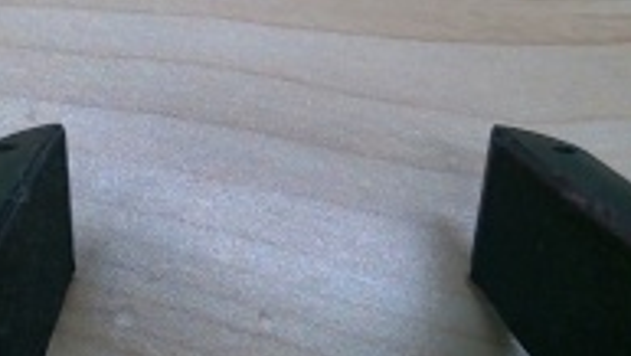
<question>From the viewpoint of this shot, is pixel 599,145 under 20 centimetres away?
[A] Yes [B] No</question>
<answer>[A] Yes</answer>
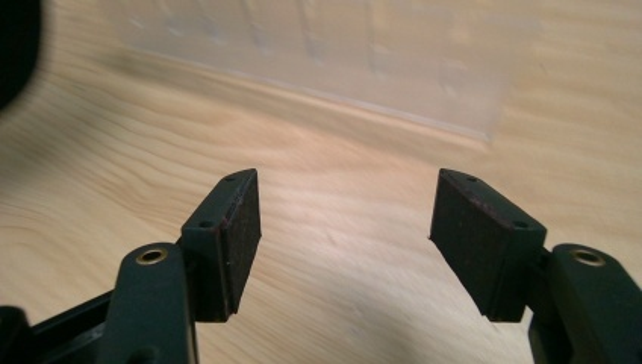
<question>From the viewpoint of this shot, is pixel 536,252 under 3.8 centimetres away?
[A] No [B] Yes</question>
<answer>[A] No</answer>
